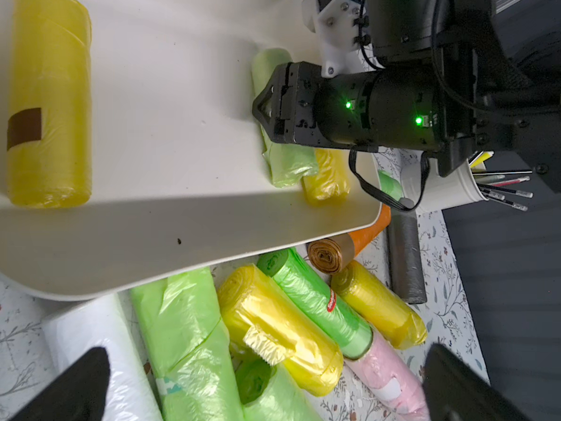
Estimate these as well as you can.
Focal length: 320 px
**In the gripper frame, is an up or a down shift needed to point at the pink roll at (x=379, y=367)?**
Down.

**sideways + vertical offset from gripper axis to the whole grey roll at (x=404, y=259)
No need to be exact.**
Right 20 centimeters; down 21 centimeters.

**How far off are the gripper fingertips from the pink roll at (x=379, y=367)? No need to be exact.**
30 centimeters.

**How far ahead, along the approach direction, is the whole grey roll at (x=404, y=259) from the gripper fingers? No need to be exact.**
30 centimeters.

